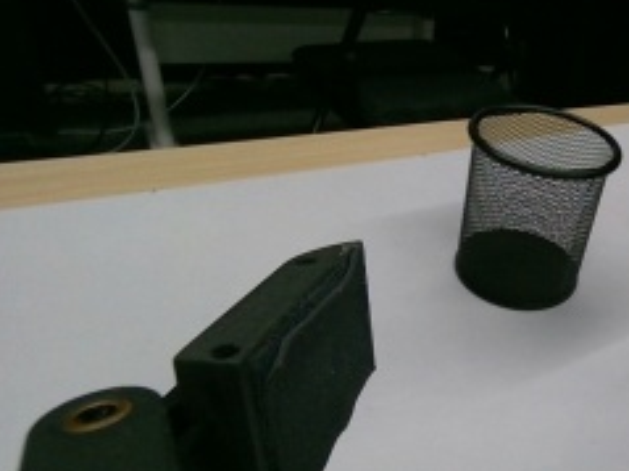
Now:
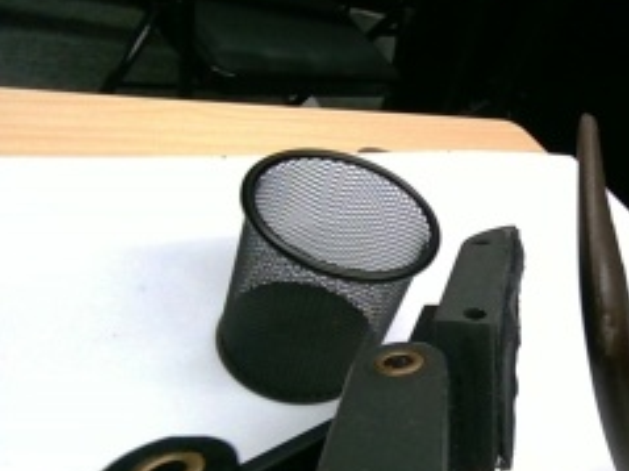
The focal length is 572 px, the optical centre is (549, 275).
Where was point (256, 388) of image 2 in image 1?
[493, 300]
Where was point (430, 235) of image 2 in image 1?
[612, 152]
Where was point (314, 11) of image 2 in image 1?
[444, 66]
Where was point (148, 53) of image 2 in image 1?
hidden
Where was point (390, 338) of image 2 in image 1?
[585, 263]
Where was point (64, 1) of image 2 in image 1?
[255, 117]
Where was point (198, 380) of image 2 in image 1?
[452, 297]
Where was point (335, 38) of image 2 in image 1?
[466, 83]
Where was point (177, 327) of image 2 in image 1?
[427, 265]
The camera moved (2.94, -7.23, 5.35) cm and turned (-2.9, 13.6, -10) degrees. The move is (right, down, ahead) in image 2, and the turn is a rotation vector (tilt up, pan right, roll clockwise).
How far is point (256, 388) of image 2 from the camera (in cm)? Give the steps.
Match in image 1: (493, 300)
Lens distortion: small
Without the rotation = (493, 300) rotated by (2.9, -13.6, 10) degrees = (349, 249)
Shift in y = 249 − 388 = -139 px
Pixels from centre = 249 − 275 = -26 px
Depth = (focal length × move down − pixels from centre × move ahead) ÷ shift = (572 × (-7.23) − (-26) × 5.35) ÷ (-139) = (-4135.56 − (-139.1)) ÷ (-139) = -3996.46 ÷ (-139) = 28.8 cm
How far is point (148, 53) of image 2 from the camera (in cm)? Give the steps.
Match in image 1: hidden, so can't triangulate
Depth by eye ≈ 135.5 cm
